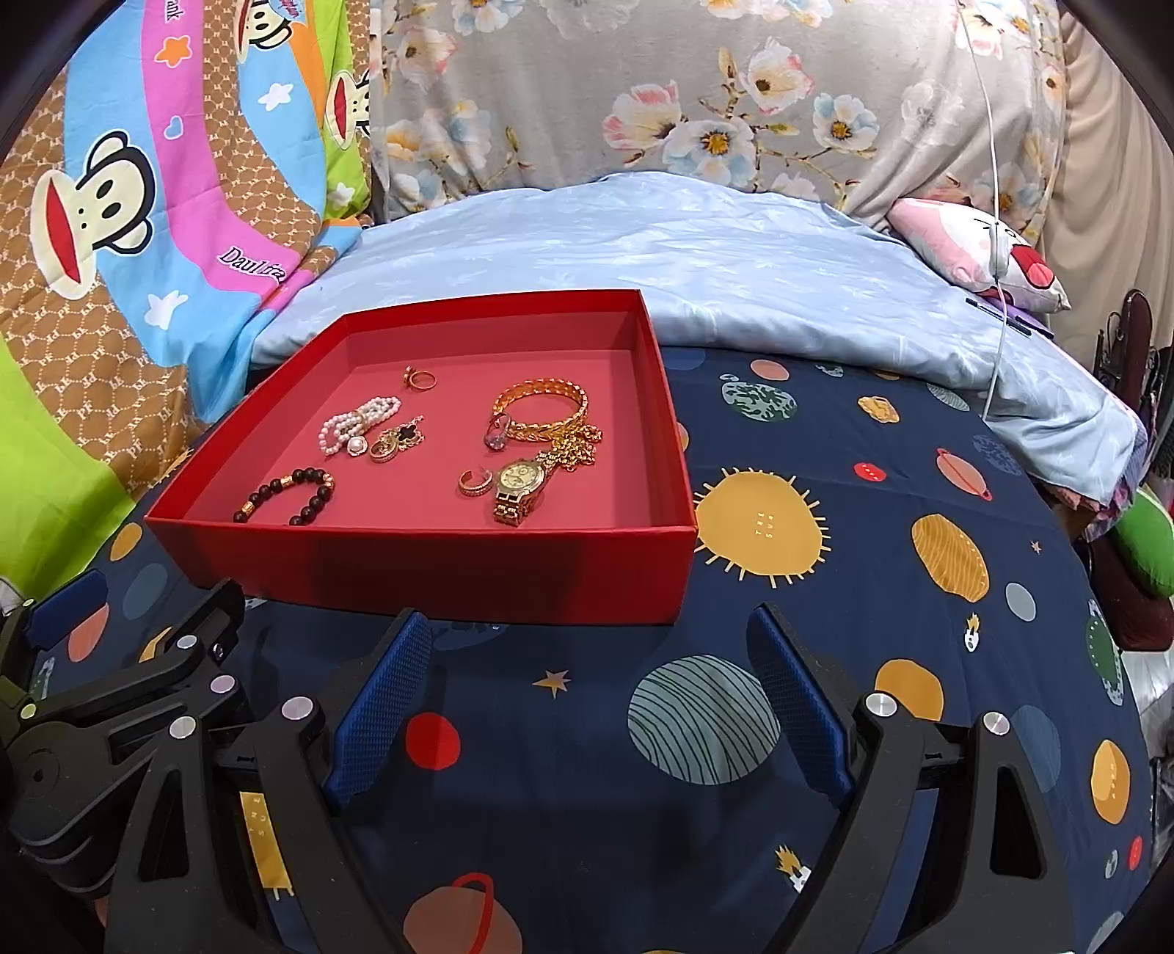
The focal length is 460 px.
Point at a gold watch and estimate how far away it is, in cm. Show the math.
Location: (519, 488)
Edge pixels: (495, 485), (540, 496)
Apparent span = √((540 − 495)² + (496 − 485)²) = 46 px
Physical span ≈ 2.1 cm
Distance = focal length × physical span ÷ apparent span = 460 × 2.1 ÷ 46 = 21.0 cm
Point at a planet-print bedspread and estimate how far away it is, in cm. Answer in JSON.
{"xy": [588, 789], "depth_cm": 11.4}
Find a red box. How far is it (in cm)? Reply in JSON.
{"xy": [605, 548], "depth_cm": 13.0}
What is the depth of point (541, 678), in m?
0.14
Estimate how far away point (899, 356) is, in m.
0.31
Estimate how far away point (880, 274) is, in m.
0.53
